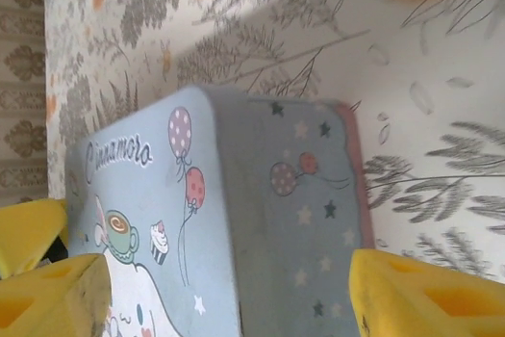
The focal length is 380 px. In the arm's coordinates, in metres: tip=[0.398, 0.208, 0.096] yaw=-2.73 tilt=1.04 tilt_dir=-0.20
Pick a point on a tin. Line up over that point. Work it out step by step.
Tin: at (231, 214)
Where the gripper would land: (405, 227)
Gap right in the picture ≈ -0.010 m
Gap up in the picture ≈ 0.012 m
Picture right, in the arm's axes = (cos(yaw), sin(yaw)) = (cos(-2.73), sin(-2.73)) = (-0.916, -0.400)
Picture up, in the arm's axes = (-sin(yaw), cos(yaw)) = (0.400, -0.916)
Move = gap right × picture right + gap up × picture up = -0.010 × (-0.916, -0.400) + 0.012 × (0.400, -0.916) = (0.014, -0.007) m
New position = tip + move = (0.398, 0.208) + (0.014, -0.007) = (0.412, 0.201) m
Distance to move = √(0.014² + (-0.007)²) = 0.016 m
Already lined up (within 0.02 m)? 0.016 < 0.02, so yes
